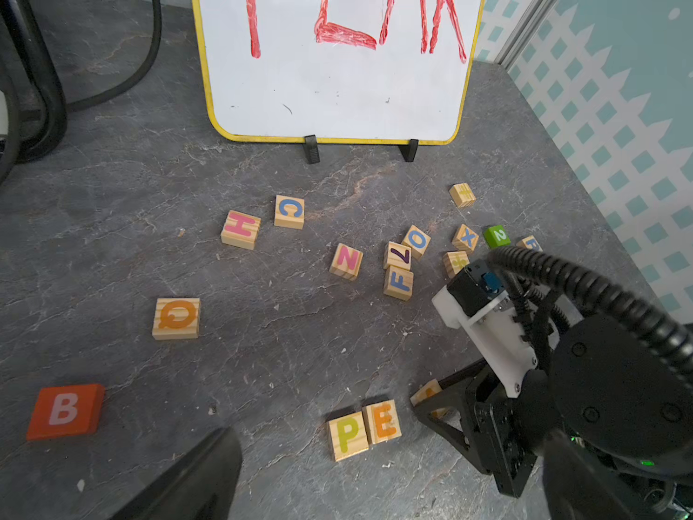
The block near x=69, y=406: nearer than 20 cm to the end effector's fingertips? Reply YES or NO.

NO

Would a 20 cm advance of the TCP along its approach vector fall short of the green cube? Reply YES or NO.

YES

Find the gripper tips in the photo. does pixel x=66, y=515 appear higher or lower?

lower

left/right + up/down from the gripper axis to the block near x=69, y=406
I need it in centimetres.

21.3 to the left, 8.1 down

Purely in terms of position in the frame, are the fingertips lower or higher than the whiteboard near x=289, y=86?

lower

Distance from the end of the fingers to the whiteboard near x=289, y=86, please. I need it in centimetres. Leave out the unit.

36.0

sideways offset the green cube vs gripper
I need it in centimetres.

15.4 to the right

